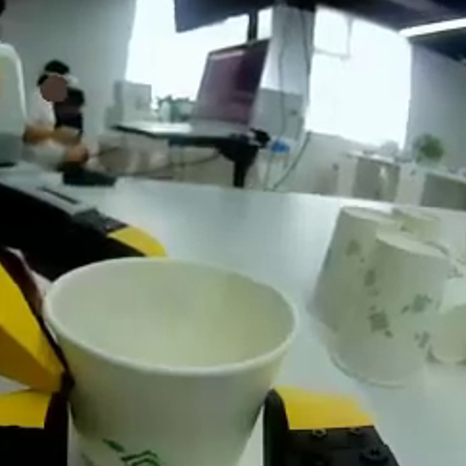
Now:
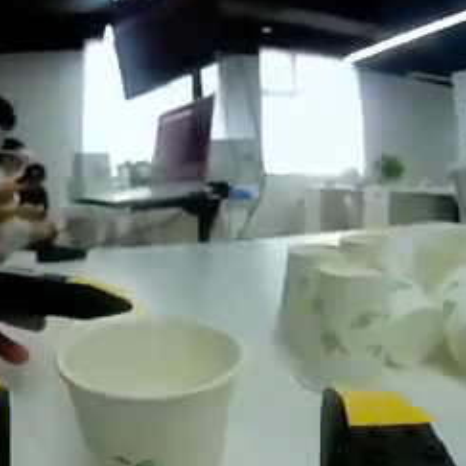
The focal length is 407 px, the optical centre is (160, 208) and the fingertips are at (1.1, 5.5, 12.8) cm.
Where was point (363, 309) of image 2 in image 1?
[420, 292]
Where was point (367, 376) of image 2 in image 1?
[406, 367]
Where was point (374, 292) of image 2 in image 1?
[431, 275]
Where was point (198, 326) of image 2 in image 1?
[238, 283]
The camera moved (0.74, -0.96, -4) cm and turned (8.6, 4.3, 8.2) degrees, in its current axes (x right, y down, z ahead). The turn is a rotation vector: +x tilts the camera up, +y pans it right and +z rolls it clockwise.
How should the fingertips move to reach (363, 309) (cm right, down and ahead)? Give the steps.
Same point in image 1: (420, 292)
Lens distortion: too large to triangulate
Estimated depth ≈ 23.6 cm
Right of the camera ≈ 13.3 cm
Down from the camera ≈ 6.6 cm
Offset = (right, down, depth) − fingertips = (13.3, 6.6, 23.6) − (1.1, 5.5, 12.8) = (12.2, 1.1, 10.8) cm
Between the fingers? no
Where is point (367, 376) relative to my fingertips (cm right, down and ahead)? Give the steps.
Same point in image 1: (406, 367)
Lens distortion: too large to triangulate
Estimated depth ≈ 23.6 cm
Right of the camera ≈ 14.2 cm
Down from the camera ≈ 11.6 cm
Offset = (right, down, depth) − fingertips = (14.2, 11.6, 23.6) − (1.1, 5.5, 12.8) = (13.1, 6.1, 10.8) cm
Between the fingers? no
